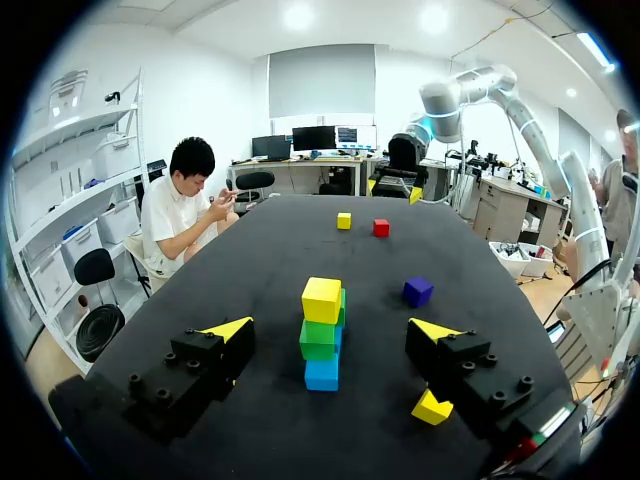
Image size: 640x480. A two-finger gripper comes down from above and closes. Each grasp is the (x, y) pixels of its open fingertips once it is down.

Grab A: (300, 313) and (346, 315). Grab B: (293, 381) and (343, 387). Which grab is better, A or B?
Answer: A

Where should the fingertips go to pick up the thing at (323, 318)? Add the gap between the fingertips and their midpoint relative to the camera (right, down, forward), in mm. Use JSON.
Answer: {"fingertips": [[298, 321], [345, 320]], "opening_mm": 45, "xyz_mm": [-7, 72, 190]}

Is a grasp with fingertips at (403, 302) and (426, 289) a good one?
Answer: Yes

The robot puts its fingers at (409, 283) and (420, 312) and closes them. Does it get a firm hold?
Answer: Yes

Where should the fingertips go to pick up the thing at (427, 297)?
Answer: [[393, 286], [437, 306]]

